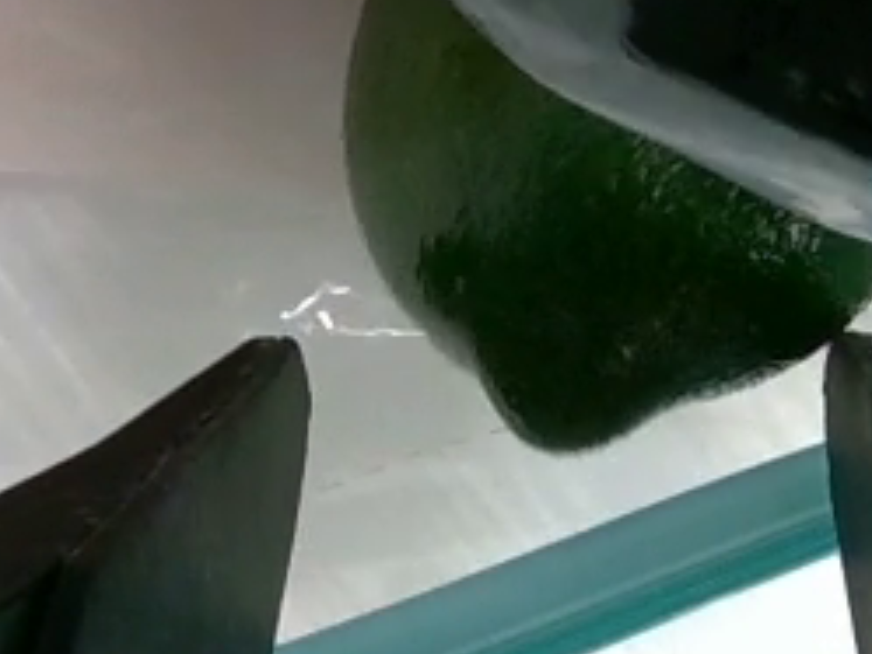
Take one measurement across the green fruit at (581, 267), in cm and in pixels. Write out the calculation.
True size ≈ 5.0 cm
Edge pixels: (345, 120), (757, 378)
Size in pixels = sqrt((757 - 345)^2 + (378 - 120)^2) = 486 px
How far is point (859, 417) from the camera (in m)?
0.13
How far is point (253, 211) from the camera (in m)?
0.18
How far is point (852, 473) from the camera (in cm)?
13.6
